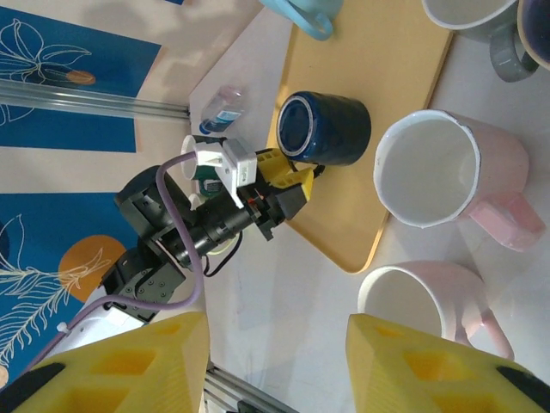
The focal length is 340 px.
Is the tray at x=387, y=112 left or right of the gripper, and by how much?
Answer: 13 centimetres right
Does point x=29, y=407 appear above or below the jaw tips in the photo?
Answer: below
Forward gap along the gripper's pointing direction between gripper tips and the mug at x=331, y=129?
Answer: 31 centimetres
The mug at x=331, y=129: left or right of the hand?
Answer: right
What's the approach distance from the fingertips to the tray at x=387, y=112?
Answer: 33 centimetres
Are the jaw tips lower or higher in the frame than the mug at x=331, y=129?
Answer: lower
